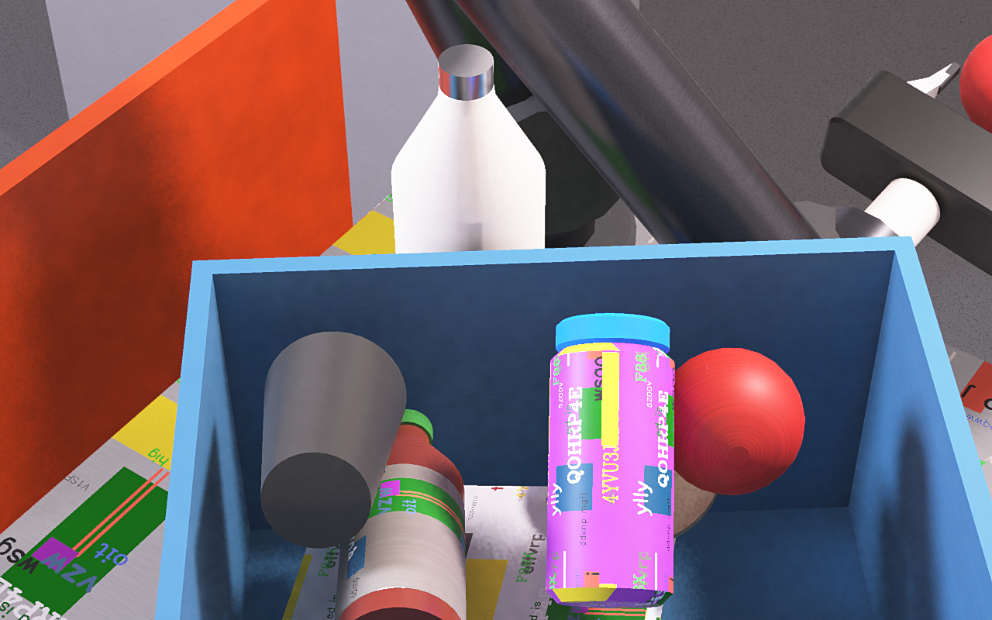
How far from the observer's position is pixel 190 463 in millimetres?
953

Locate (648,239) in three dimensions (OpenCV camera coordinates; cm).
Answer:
(11.1, -5.1, 140.4)

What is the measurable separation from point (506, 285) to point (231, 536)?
215 mm

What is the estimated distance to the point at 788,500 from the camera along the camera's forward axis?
1.206m

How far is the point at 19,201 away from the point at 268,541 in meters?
0.298

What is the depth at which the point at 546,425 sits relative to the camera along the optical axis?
3.769ft

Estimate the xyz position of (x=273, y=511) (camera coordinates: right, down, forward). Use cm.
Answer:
(-10.8, 9.8, 93.5)

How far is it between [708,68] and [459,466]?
1.996 m

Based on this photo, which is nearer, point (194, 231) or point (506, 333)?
point (506, 333)

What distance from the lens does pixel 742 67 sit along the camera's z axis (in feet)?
10.084

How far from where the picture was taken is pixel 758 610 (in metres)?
1.154

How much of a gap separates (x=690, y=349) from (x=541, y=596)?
178 mm

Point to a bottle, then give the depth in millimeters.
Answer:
[408, 538], 971 millimeters

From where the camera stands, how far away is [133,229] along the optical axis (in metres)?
1.411

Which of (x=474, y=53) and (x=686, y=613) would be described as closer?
(x=474, y=53)

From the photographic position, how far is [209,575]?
99.6cm

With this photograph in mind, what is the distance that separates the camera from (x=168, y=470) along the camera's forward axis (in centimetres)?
124.3

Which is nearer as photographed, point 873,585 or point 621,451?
point 621,451
